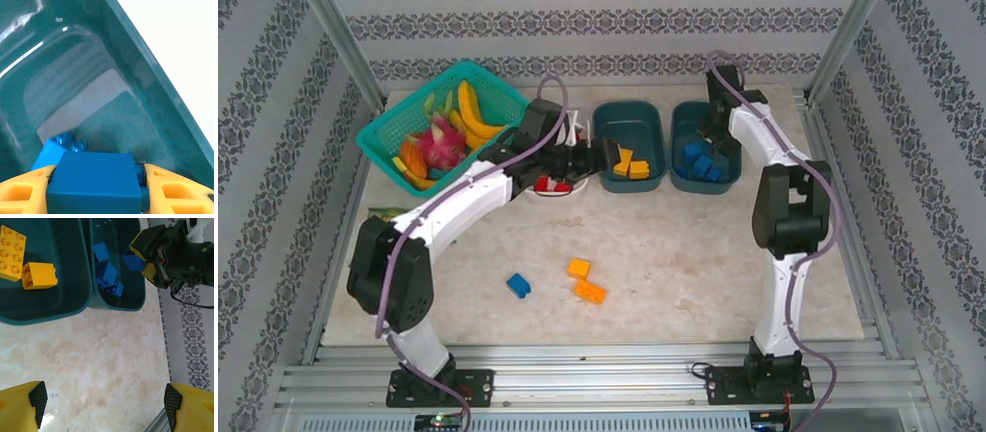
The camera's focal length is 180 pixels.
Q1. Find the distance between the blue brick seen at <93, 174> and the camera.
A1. 7.4 centimeters

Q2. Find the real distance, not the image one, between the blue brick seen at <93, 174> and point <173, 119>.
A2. 6.8 centimeters

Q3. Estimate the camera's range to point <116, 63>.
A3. 16.4 centimeters

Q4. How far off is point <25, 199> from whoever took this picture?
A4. 6.5 centimeters

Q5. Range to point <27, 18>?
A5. 14.0 centimeters

